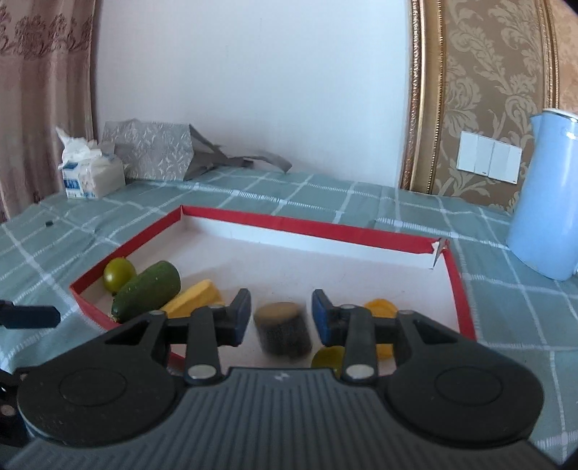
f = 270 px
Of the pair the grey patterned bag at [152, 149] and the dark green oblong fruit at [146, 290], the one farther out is the grey patterned bag.
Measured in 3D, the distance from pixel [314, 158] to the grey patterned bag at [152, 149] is 41.9cm.
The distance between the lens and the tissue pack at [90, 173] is 42.5cm.
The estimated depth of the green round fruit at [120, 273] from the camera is 21.0cm.
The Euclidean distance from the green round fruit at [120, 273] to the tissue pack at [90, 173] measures 34.6cm.
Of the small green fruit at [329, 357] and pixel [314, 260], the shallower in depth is the small green fruit at [329, 357].
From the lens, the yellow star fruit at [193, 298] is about 18.9cm away.
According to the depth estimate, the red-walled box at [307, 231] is 29.4cm from the camera.
